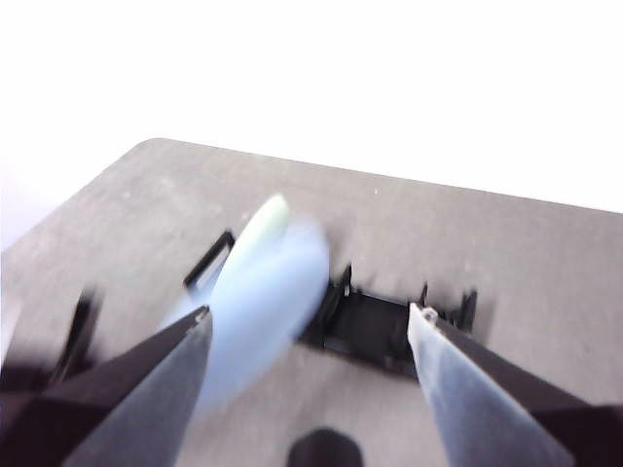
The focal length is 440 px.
I'm aiming for the blue plate at (264, 303): left or right from here? Return JSON.
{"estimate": "left"}

How far away along the pointing direction is the blue plate at (264, 303) from the gripper fingertips in millimeters? Return JSON.
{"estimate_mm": 276}

